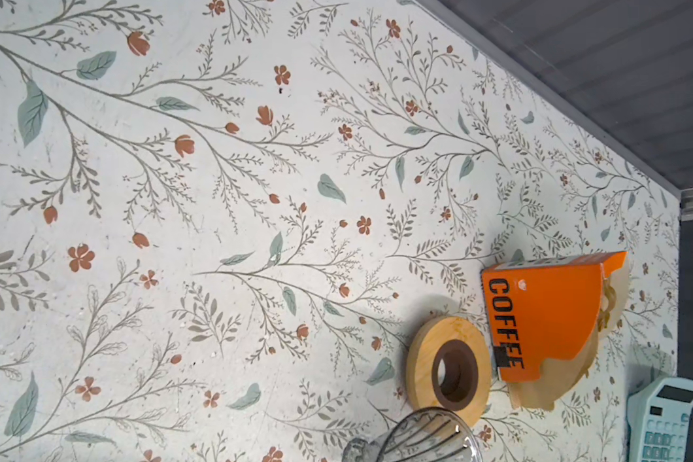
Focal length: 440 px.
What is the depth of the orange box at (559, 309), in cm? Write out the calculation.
Real size: about 11.6 cm
Edge pixels: (553, 258), (569, 389)
Size in pixels = sqrt((569 - 553)^2 + (389 - 258)^2) = 132 px
Distance = focal length * real size / size in pixels = 440 * 11.6 / 132 = 38.7 cm
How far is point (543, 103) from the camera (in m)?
0.56
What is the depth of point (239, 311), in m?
0.34
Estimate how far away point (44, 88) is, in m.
0.29
